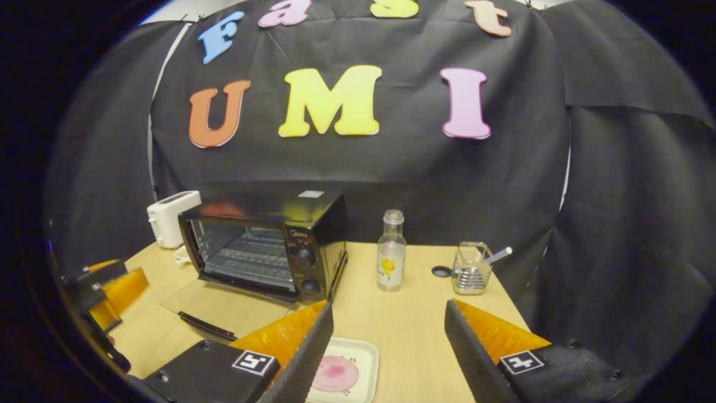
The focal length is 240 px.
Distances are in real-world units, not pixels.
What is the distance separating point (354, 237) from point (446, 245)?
1.110 ft

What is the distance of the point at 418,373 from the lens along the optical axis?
0.24m

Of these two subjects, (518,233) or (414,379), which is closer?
(414,379)

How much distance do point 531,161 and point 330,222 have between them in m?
0.74

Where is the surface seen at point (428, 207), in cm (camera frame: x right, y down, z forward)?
(23.8, 2.1, 75.2)

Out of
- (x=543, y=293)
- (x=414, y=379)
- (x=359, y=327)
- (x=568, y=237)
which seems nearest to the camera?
(x=414, y=379)

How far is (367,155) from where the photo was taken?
0.74 metres

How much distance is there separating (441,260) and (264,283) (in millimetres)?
453

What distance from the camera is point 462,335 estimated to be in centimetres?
8.9

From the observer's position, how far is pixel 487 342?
0.243 feet

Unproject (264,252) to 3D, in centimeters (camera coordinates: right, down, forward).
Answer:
(-24.0, 14.0, 53.0)

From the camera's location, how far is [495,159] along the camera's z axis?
26.62 inches

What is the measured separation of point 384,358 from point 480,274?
274 mm

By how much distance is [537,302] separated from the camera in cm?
67.4

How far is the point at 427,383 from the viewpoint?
212 millimetres

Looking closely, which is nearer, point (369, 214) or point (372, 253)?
point (372, 253)

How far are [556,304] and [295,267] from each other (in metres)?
0.96

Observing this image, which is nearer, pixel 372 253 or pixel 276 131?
pixel 372 253

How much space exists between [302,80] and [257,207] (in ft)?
1.88

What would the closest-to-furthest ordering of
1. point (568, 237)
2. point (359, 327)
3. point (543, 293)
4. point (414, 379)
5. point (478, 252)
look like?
point (414, 379) → point (359, 327) → point (478, 252) → point (568, 237) → point (543, 293)

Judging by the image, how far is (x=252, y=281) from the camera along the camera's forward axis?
431 millimetres

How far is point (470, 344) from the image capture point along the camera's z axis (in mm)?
77

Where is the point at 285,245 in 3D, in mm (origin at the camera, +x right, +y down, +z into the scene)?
(-127, 84, 377)
